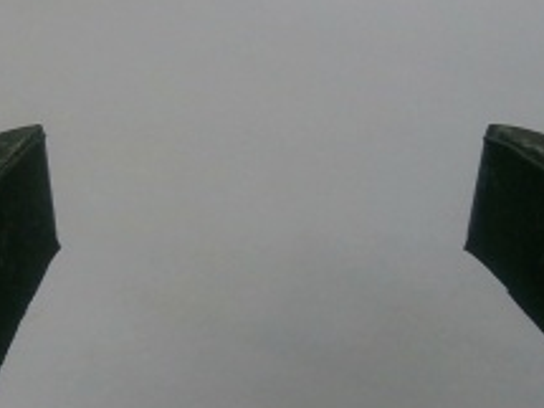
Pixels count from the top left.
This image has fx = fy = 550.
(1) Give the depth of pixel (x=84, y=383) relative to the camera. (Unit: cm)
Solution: 16.0
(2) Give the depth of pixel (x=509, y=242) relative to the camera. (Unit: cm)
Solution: 9.9
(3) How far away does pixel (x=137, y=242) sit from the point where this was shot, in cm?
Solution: 19.8
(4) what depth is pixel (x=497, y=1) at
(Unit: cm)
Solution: 32.2
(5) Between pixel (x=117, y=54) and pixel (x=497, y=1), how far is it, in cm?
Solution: 21.9
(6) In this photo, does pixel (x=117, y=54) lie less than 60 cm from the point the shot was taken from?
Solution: yes
